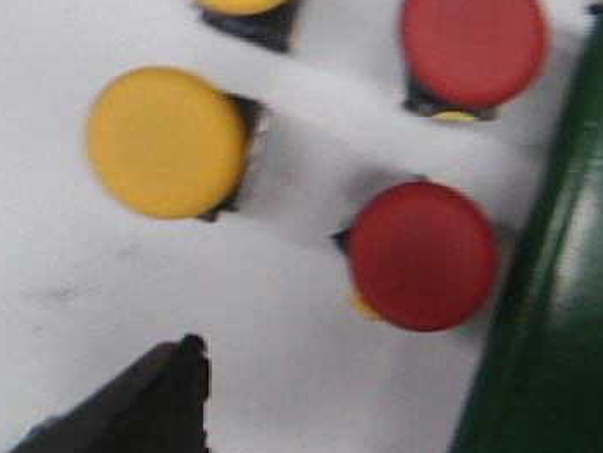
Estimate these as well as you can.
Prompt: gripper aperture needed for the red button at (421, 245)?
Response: 3.8 centimeters

